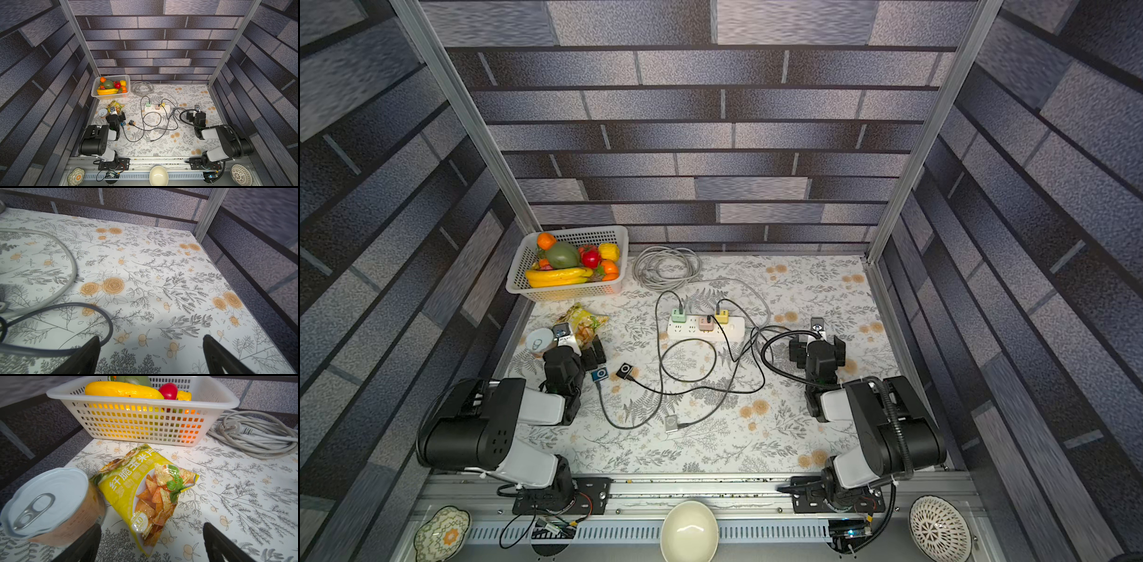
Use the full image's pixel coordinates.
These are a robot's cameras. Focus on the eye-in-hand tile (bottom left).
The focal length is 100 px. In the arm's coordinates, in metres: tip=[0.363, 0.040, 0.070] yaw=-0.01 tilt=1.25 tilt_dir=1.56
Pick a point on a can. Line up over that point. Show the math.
Can: pixel (48, 501)
Going straight down, the gripper lands at: (150, 537)
Offset right in the picture ≈ -0.102 m
Offset up in the picture ≈ 0.020 m
Picture right, in the arm's axes = (cos(yaw), sin(yaw)) = (cos(-0.01), sin(-0.01)) = (1.000, -0.010)
Picture up, in the arm's axes = (-sin(yaw), cos(yaw)) = (0.010, 1.000)
Move = offset right * picture right + offset up * picture up = -0.102 * (1.000, -0.010) + 0.020 * (0.010, 1.000) = (-0.102, 0.021) m
Target = tip + move = (0.363, 0.040) + (-0.102, 0.021) = (0.261, 0.061) m
Distance to move = sqrt((-0.102)^2 + 0.021^2) = 0.104 m
Lined up already (within 0.02 m)? 0.104 >= 0.02, so no
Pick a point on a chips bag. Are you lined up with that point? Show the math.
Chips bag: pixel (145, 492)
Going straight down, the gripper lands at: (150, 537)
Offset right in the picture ≈ -0.006 m
Offset up in the picture ≈ 0.044 m
Picture right, in the arm's axes = (cos(yaw), sin(yaw)) = (cos(-0.01), sin(-0.01)) = (1.000, -0.010)
Picture up, in the arm's axes = (-sin(yaw), cos(yaw)) = (0.010, 1.000)
Move = offset right * picture right + offset up * picture up = -0.006 * (1.000, -0.010) + 0.044 * (0.010, 1.000) = (-0.006, 0.044) m
Target = tip + move = (0.363, 0.040) + (-0.006, 0.044) = (0.357, 0.084) m
Distance to move = sqrt((-0.006)^2 + 0.044^2) = 0.044 m
Lined up (within 0.02 m)? 0.044 >= 0.02, so no
